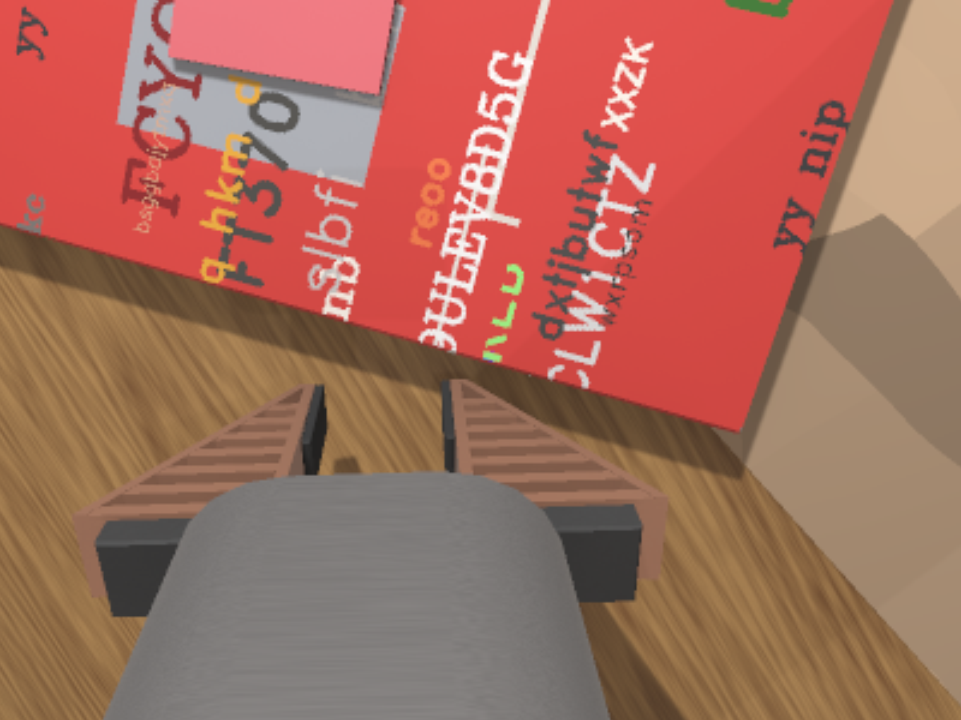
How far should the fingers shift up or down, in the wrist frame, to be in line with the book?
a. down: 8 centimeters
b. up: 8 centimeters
b
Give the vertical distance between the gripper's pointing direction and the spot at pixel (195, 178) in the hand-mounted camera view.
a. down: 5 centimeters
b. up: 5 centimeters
b
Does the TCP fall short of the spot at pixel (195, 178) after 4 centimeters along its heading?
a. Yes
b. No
b
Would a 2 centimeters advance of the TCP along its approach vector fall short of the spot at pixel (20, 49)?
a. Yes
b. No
a
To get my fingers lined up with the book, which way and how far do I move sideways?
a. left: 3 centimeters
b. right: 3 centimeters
b
